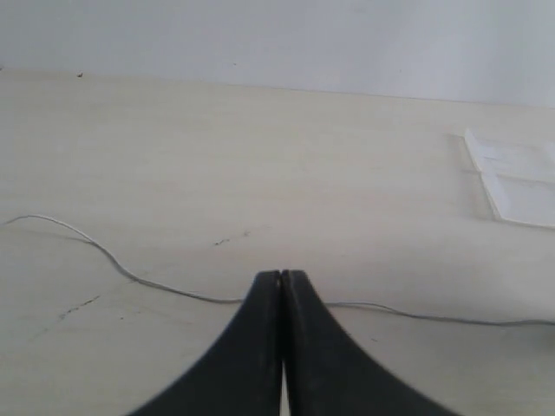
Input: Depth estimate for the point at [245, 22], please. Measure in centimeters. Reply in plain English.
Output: The depth at the point at [245, 22] is 60.4cm.
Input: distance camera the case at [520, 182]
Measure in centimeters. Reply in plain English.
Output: The depth of the case at [520, 182] is 50.4cm.
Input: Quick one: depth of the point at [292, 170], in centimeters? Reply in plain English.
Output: The point at [292, 170] is at a depth of 48.2cm.
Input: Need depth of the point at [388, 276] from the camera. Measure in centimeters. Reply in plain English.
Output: The depth of the point at [388, 276] is 36.1cm.
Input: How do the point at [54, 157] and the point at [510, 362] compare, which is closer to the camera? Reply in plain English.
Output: Of the point at [54, 157] and the point at [510, 362], nearest the camera position is the point at [510, 362].
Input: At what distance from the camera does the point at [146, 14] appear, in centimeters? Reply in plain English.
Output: The depth of the point at [146, 14] is 59.3cm.
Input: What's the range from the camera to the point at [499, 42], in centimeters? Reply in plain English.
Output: The camera sees the point at [499, 42] at a depth of 63.6cm.
